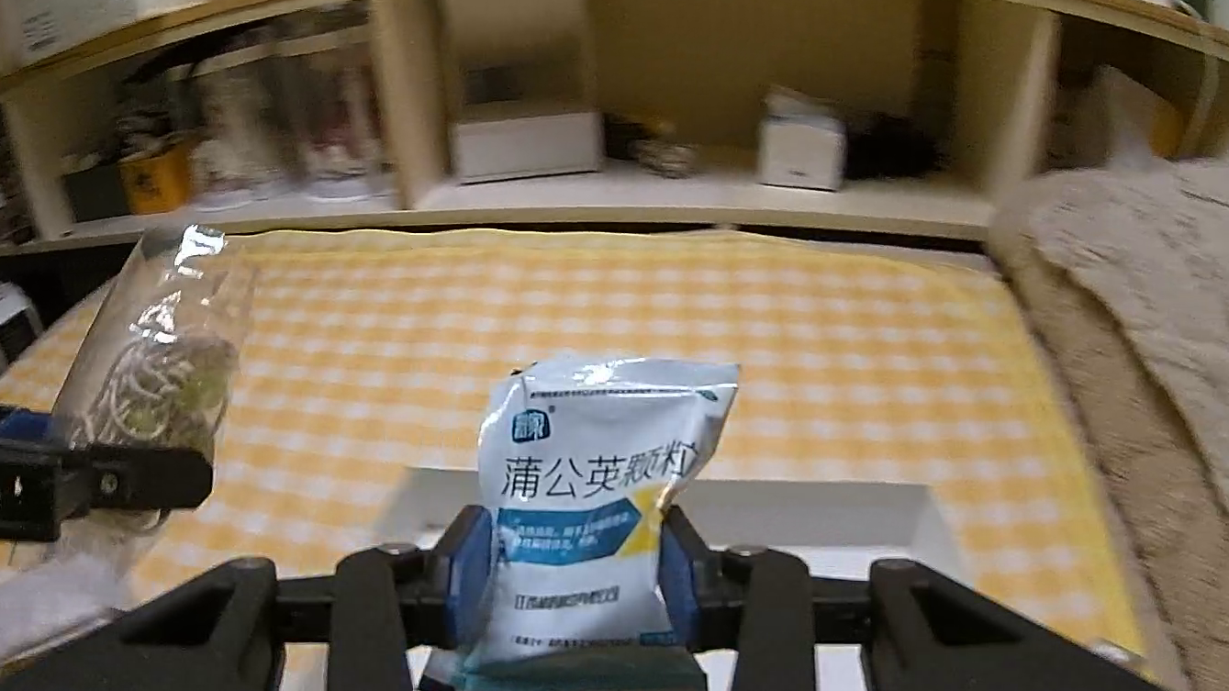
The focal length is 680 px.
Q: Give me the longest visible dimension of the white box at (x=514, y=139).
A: 181mm.
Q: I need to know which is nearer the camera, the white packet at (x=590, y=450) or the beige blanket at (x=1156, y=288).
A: The white packet.
